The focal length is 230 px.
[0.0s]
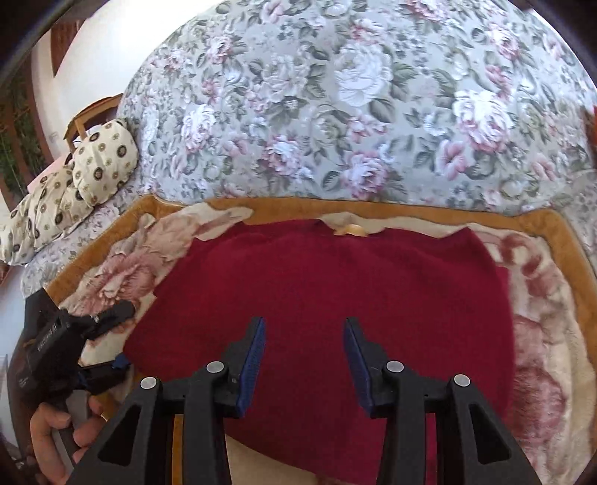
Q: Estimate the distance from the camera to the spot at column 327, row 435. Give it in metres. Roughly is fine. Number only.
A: 0.13
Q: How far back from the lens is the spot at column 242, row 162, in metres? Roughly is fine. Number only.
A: 0.43
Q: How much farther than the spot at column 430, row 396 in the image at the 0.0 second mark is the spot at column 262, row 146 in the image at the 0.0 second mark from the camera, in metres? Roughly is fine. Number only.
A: 0.34
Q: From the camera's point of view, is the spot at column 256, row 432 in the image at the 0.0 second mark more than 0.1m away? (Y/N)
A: Y
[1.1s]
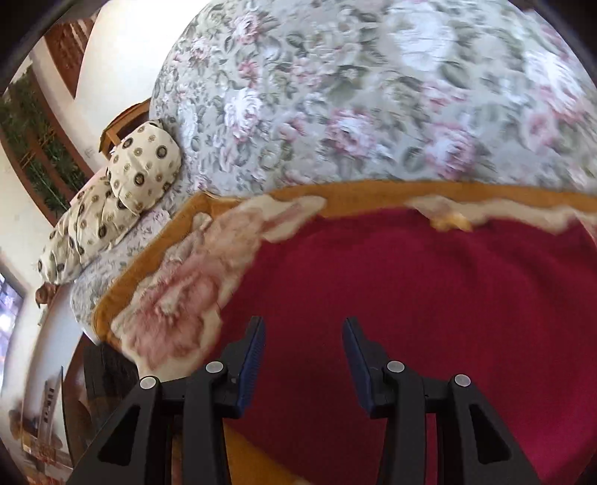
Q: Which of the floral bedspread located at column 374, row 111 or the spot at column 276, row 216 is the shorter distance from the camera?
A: floral bedspread located at column 374, row 111
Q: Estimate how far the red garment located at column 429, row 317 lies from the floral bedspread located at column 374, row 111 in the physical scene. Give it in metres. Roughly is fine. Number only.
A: 0.29
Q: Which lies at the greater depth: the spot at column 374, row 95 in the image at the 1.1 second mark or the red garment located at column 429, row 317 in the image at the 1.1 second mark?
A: spot at column 374, row 95 in the image at the 1.1 second mark
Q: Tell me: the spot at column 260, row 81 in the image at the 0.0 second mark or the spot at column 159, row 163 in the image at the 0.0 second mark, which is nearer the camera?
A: spot at column 260, row 81 in the image at the 0.0 second mark
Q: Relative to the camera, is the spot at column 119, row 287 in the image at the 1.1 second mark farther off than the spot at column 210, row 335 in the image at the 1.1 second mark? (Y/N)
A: Y
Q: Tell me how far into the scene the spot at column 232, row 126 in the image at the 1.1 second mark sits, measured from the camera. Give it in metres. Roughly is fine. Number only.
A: 0.43
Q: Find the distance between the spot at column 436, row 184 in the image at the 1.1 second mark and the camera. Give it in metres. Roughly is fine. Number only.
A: 0.27
